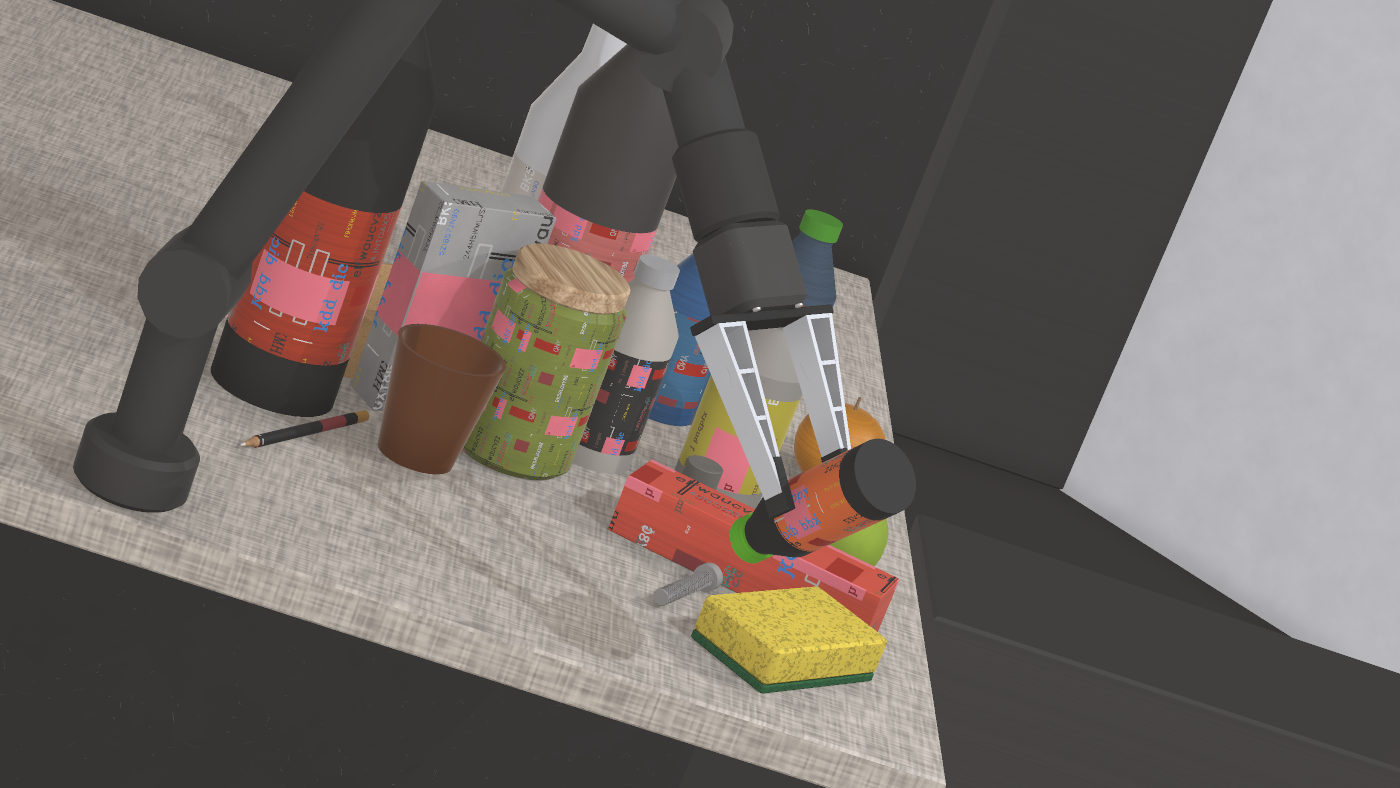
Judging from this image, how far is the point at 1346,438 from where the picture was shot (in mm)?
4945

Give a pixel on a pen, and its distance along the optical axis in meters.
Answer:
[307, 429], 2.256 meters

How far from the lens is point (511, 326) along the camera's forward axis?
228.9cm

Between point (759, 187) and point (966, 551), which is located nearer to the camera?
point (759, 187)

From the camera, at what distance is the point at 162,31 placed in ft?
9.666

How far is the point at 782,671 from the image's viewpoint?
2.143 metres

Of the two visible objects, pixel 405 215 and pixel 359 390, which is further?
pixel 405 215

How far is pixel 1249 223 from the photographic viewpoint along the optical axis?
502.3 cm

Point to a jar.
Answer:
(547,359)

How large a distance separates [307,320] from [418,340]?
8.2 cm

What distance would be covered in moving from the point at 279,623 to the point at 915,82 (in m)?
0.785

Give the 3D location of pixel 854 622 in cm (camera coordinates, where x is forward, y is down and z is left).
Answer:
(221.5, 15.1, -10.2)

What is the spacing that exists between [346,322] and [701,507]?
0.271 meters

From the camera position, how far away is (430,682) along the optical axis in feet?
10.407

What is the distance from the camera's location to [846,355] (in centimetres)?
281.2

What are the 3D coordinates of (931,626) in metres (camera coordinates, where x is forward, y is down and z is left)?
(3.850, 0.266, -0.265)

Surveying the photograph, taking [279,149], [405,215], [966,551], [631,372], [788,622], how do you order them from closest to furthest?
[279,149] → [788,622] → [631,372] → [405,215] → [966,551]

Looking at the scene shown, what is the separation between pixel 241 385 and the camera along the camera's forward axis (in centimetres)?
227.7

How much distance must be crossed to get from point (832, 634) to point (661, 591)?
115 millimetres
